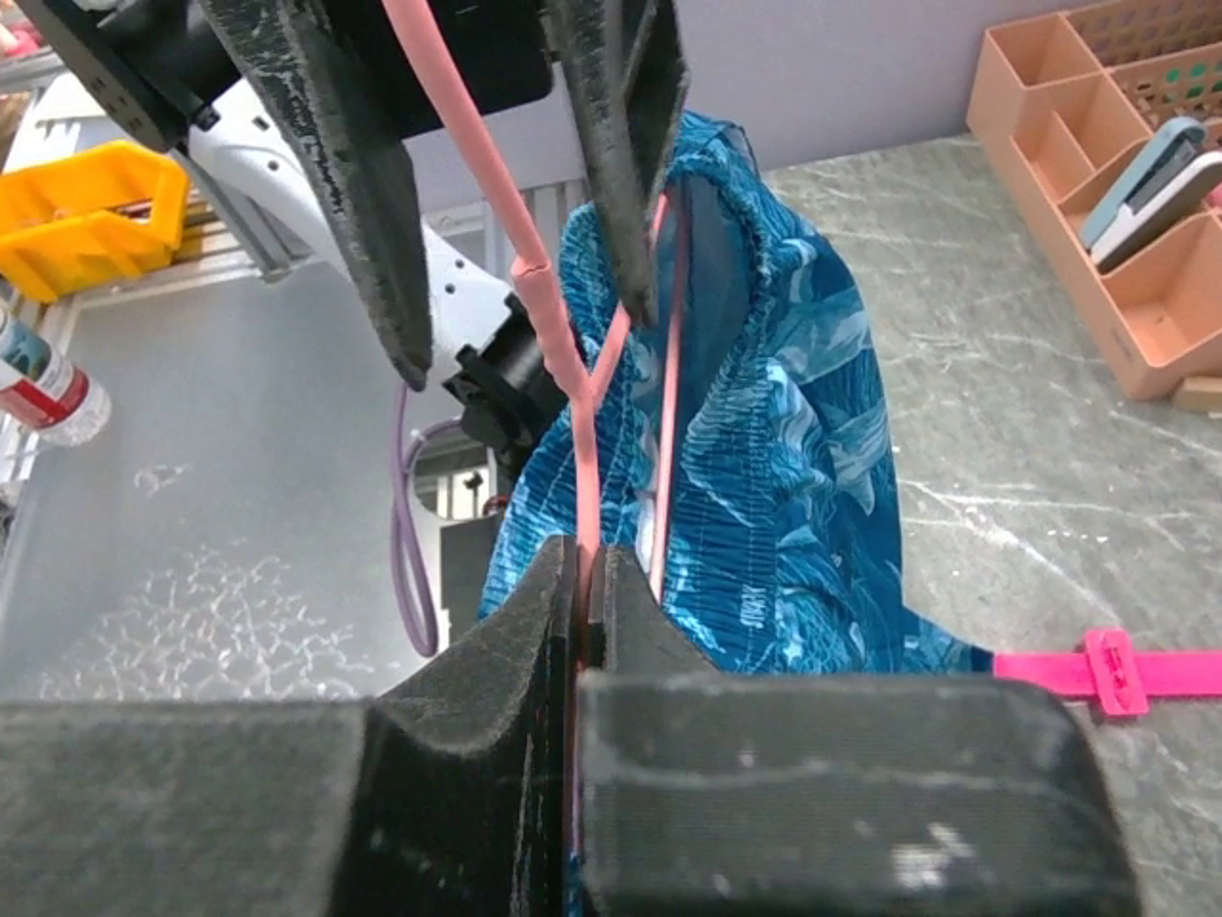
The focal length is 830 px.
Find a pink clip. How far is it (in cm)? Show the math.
Location: (1116, 677)
Edge pixels: (1128, 637), (1128, 715)
Size in the image = 715 - 637 = 78 px
True size ≈ 4.6 cm
Depth = focal length * true size / size in the image = 830 * 4.6 / 78 = 48.9 cm
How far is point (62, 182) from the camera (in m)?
0.831
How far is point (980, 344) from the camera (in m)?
0.634
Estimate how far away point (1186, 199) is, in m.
0.552
